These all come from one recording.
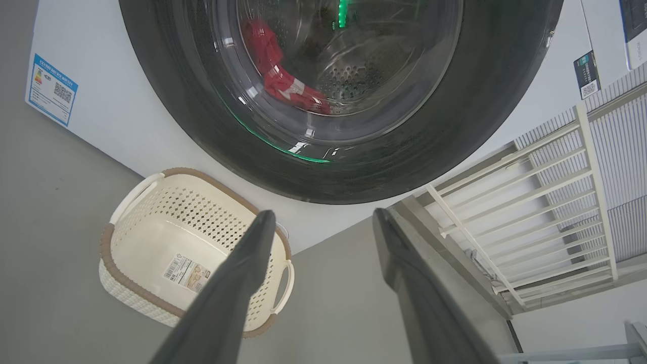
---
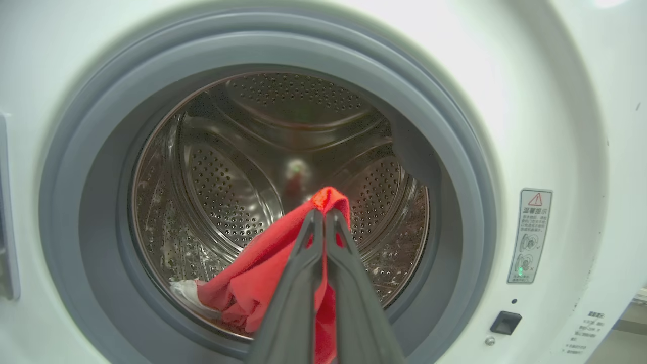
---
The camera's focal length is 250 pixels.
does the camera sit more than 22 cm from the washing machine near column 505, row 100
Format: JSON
{"value": false}

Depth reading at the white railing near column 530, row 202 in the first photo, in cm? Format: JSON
{"value_cm": 139}

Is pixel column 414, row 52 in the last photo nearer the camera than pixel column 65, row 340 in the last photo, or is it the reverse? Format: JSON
{"value": "pixel column 414, row 52 in the last photo"}

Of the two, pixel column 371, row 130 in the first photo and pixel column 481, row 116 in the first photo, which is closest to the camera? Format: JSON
{"value": "pixel column 481, row 116 in the first photo"}

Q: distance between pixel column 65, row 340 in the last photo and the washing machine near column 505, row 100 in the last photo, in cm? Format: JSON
{"value_cm": 34}

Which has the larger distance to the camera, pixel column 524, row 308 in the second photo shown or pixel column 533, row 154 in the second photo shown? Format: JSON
{"value": "pixel column 524, row 308 in the second photo shown"}

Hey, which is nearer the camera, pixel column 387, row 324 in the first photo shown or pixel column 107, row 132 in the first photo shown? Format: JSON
{"value": "pixel column 107, row 132 in the first photo shown"}

